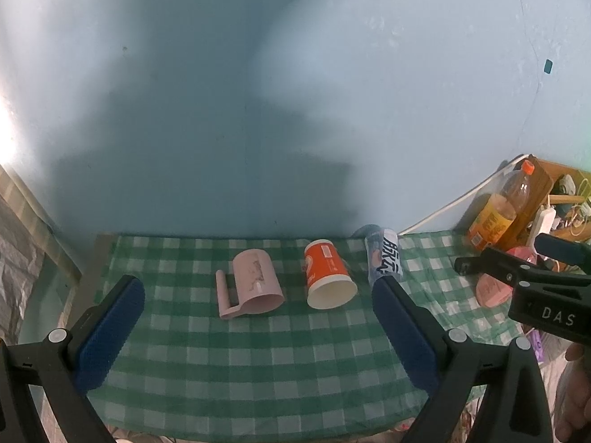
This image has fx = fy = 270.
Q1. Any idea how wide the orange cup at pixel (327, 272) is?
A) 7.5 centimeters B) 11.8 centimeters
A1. A

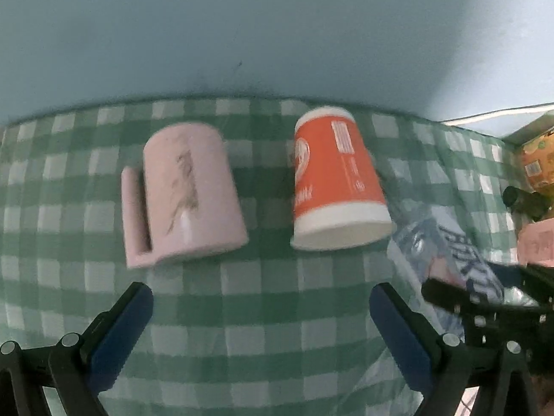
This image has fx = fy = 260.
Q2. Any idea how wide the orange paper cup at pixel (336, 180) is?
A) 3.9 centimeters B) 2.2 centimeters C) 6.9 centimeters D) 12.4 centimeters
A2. C

